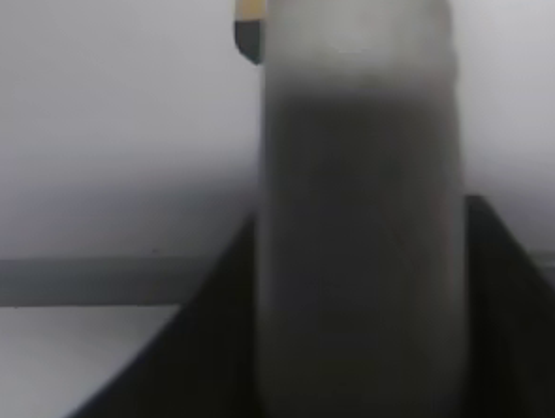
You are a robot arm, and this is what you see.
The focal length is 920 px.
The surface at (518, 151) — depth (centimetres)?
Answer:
13.7 centimetres.
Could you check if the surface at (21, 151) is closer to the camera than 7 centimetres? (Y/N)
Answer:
N.
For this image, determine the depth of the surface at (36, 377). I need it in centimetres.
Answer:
16.6 centimetres.
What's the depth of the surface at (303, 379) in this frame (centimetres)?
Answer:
8.8 centimetres.
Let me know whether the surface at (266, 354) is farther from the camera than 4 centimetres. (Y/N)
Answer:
Y.
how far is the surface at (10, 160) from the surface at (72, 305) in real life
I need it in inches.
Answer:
1.0 inches.
